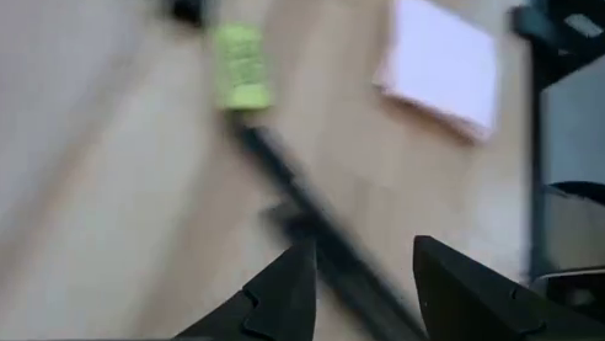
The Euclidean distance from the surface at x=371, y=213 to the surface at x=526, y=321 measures 0.13 m.
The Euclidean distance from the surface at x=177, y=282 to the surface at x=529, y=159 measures 0.22 m.
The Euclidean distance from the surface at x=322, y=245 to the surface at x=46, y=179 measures 0.11 m.
